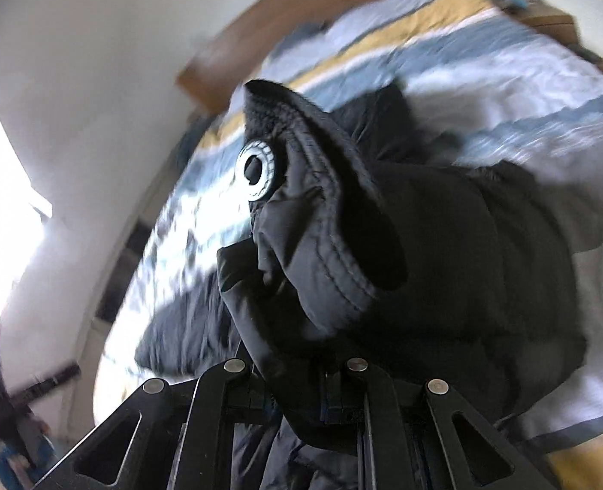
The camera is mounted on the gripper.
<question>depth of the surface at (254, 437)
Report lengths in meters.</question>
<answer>0.23 meters</answer>
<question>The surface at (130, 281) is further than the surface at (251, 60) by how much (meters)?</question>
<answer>0.22 meters</answer>
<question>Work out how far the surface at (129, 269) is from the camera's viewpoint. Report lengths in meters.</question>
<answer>1.48 meters</answer>
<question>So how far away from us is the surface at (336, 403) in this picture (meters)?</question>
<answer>0.07 meters</answer>
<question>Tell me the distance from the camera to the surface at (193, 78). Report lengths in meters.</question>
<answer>1.39 meters</answer>
